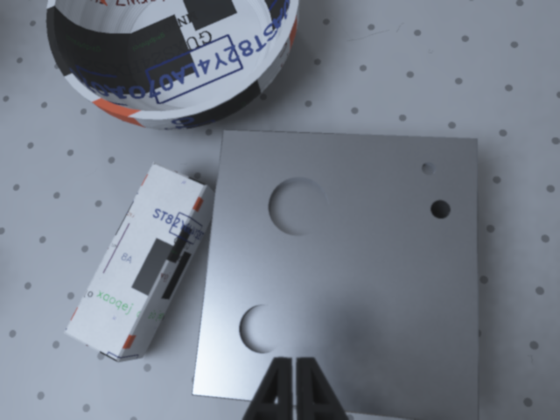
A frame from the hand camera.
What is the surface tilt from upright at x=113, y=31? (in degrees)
47
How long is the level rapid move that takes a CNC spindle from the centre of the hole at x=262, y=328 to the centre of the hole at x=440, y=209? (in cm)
7
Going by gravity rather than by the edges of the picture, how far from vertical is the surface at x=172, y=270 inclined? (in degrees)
0
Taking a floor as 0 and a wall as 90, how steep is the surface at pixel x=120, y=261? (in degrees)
0
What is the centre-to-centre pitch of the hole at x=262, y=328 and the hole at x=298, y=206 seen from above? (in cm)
4
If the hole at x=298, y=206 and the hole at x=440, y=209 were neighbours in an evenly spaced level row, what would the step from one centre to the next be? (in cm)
5
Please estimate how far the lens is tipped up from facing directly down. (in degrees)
15
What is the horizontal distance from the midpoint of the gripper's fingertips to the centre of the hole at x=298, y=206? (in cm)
5
